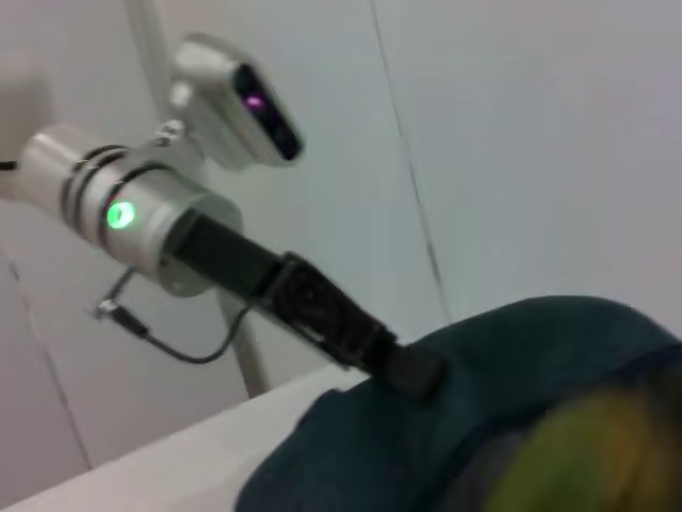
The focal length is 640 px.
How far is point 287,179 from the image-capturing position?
0.971 m

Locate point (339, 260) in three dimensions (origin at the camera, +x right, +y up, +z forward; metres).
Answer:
(-0.013, -0.003, 0.908)

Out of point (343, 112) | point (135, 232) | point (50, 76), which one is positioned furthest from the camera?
point (50, 76)

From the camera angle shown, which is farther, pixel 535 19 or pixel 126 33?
pixel 126 33

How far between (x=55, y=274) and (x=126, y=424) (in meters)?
0.385

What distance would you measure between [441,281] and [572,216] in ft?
0.702

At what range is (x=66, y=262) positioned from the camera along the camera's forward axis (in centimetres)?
143.2

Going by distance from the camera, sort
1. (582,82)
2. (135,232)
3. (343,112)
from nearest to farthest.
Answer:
(135,232) < (582,82) < (343,112)

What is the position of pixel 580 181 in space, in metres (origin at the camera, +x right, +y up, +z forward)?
(0.176, 0.058, 0.493)

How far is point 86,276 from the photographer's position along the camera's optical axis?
1.447 metres

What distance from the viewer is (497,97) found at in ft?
1.770

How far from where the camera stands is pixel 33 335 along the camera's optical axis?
1.432 metres

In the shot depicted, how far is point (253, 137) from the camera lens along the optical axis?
0.379 meters

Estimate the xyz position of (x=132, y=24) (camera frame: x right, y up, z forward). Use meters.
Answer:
(-0.446, 0.485, 1.347)

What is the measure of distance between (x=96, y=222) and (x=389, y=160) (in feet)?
1.359

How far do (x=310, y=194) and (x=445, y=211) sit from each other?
30.9cm

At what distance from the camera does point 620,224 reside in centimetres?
47.4

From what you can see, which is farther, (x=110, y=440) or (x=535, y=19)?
(x=110, y=440)

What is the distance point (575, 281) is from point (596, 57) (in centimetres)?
17.8

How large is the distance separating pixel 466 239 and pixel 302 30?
1.128ft

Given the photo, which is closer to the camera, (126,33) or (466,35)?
(466,35)

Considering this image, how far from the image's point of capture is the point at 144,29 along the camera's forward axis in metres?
1.321

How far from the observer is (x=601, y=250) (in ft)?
1.630
